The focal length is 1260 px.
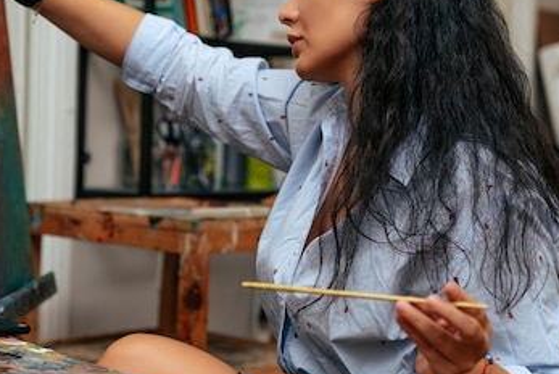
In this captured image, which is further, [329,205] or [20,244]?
[20,244]

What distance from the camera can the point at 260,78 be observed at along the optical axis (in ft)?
5.64

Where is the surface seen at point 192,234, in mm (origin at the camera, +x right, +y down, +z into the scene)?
(-145, 79, 2092)

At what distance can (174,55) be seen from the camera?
172 cm

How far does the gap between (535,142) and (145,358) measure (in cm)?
51

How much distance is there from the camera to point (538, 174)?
55.4 inches

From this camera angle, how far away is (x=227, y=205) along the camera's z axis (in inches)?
95.8

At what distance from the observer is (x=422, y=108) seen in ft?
4.75

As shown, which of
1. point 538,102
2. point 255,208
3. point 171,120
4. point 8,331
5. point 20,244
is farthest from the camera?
point 538,102

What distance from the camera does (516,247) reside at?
1.34 meters

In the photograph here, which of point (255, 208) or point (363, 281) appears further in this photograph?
point (255, 208)

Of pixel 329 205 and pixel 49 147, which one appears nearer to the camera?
pixel 329 205

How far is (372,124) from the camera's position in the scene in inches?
56.6

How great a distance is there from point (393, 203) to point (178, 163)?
142 centimetres

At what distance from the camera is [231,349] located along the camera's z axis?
2.54 metres

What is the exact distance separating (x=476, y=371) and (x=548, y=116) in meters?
2.80

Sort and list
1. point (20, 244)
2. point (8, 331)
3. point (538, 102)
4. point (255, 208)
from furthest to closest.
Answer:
point (538, 102) > point (255, 208) > point (20, 244) > point (8, 331)

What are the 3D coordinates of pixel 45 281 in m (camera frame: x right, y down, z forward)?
(-0.34, 0.14, 1.85)

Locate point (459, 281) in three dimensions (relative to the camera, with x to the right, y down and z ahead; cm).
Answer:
(19, 10, 135)

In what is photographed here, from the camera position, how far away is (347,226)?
1407 millimetres

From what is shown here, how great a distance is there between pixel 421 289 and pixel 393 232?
0.23 ft

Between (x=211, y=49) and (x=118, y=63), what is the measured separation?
134mm

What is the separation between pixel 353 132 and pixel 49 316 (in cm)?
134
